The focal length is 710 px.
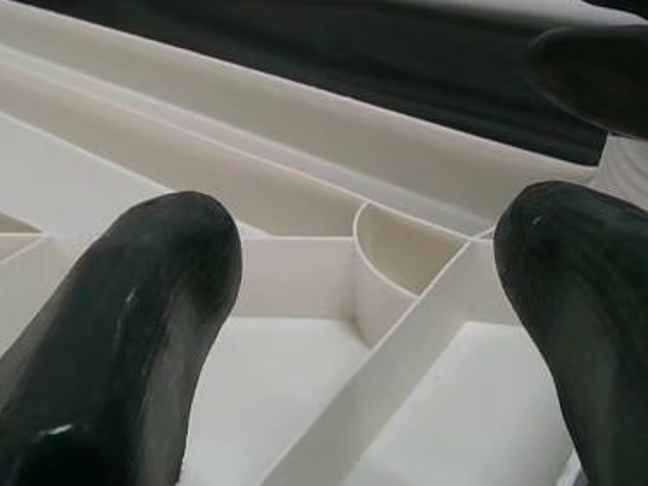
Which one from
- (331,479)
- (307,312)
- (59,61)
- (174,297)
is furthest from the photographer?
(59,61)

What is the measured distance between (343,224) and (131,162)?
10.0 centimetres

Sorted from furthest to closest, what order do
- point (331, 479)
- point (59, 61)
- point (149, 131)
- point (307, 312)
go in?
1. point (59, 61)
2. point (149, 131)
3. point (307, 312)
4. point (331, 479)

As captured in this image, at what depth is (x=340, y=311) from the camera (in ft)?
0.69

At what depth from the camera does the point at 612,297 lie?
72 millimetres

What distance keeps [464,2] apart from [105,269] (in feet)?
1.22

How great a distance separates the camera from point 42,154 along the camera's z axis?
0.29m

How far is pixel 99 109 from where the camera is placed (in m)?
0.29

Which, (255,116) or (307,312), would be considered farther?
(255,116)

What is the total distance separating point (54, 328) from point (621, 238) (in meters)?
0.06

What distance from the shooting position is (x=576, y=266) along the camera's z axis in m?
0.08

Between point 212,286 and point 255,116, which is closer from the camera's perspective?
point 212,286

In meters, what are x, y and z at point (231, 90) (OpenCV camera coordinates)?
(-0.040, -0.067, 0.303)

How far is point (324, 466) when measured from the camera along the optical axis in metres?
0.16

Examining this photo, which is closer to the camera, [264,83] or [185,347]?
[185,347]

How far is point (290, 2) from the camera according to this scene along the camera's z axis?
1.452 ft

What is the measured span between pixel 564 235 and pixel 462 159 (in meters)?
0.17

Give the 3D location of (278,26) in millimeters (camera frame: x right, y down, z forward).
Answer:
(-27, -131, 413)

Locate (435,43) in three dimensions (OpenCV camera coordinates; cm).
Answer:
(6.3, -11.2, 38.3)

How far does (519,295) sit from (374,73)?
27.9cm

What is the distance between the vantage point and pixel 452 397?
17.9cm

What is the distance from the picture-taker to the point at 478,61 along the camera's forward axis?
363 millimetres
